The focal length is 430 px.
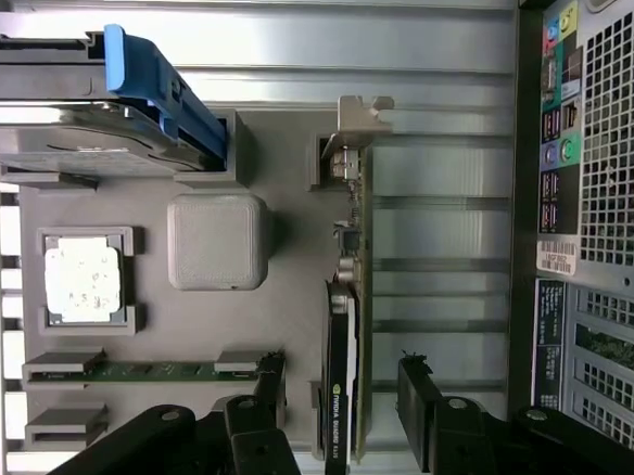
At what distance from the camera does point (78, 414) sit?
0.843 ft

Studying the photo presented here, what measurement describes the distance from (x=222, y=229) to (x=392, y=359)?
18.8cm

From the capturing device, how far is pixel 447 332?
0.28 m

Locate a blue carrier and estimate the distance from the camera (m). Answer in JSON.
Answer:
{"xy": [156, 79], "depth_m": 0.118}

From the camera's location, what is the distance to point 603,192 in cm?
20.3

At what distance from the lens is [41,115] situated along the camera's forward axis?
0.12 meters

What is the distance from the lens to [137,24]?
266 millimetres

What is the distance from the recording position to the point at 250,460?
0.260 ft

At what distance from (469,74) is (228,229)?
213 millimetres

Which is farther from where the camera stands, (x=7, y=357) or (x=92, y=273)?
(x=7, y=357)

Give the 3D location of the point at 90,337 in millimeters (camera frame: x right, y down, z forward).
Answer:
(-141, 63, 265)

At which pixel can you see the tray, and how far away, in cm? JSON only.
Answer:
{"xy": [287, 302], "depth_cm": 26.8}

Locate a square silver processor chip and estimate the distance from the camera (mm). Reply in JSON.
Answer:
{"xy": [81, 283], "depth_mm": 249}

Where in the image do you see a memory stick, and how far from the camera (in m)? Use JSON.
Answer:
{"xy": [152, 370], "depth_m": 0.254}

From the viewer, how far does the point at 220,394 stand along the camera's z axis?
26.9 cm

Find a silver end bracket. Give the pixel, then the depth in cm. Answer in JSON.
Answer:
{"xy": [355, 123], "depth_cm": 14.5}

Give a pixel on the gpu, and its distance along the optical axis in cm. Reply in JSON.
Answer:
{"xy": [339, 333], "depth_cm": 19.2}

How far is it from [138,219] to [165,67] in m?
0.16

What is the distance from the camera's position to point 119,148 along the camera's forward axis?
0.518 ft

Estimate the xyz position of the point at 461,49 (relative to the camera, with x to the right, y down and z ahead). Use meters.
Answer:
(0.091, -0.118, 0.267)

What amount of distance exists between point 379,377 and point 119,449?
8.49 inches

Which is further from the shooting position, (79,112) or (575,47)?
(575,47)
